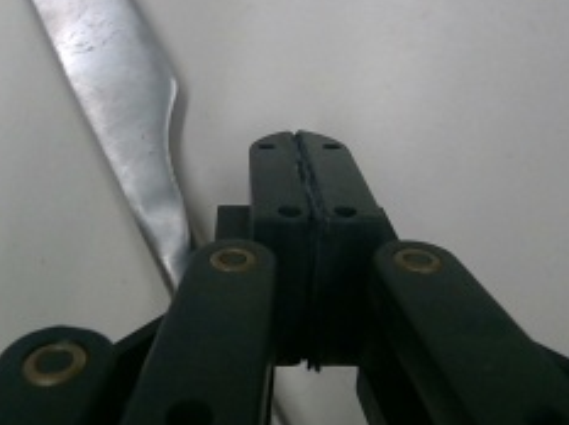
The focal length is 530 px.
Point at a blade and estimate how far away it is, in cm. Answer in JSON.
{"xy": [103, 40], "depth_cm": 12.2}
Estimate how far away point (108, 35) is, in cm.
12.2
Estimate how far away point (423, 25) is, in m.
0.124
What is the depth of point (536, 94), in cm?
12.5
